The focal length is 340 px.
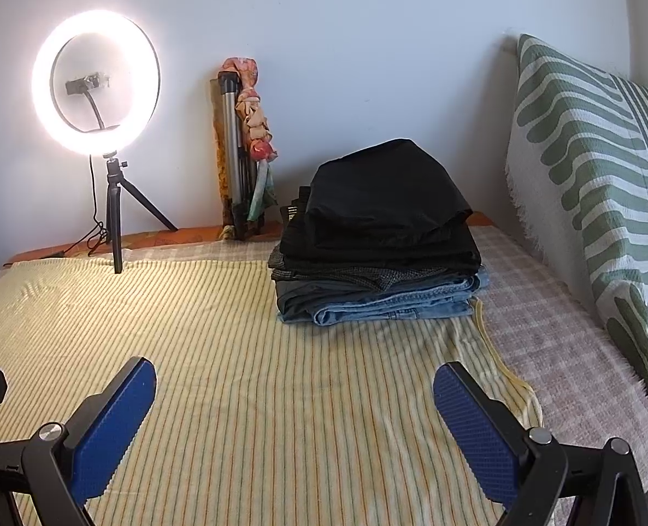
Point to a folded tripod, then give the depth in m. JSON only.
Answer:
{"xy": [232, 151], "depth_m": 0.558}

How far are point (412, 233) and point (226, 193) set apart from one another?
37.7cm

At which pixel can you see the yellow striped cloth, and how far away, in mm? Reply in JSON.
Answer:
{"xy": [263, 336], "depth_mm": 441}

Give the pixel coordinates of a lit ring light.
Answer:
[96, 84]

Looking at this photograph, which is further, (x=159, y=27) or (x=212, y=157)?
(x=212, y=157)

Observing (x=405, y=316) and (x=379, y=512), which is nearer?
(x=379, y=512)

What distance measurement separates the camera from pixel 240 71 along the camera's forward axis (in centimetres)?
48.4

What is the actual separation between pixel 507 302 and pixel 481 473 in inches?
18.61

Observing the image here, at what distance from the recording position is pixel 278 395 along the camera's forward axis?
37.9 cm

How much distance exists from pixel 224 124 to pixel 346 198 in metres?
0.268

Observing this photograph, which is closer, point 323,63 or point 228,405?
point 228,405

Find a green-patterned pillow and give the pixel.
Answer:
[618,194]

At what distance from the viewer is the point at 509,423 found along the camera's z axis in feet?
0.251

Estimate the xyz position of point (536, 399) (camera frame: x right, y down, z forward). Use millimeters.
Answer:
(265, 163, 328)

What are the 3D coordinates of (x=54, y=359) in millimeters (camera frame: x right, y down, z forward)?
(-401, 145, 372)

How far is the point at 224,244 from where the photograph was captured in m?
0.604

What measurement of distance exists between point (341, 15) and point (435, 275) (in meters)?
0.468

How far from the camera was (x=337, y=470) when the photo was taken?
30.4cm

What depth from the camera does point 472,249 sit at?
1.438ft

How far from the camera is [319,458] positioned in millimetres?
316

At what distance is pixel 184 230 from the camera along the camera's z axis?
67.5cm
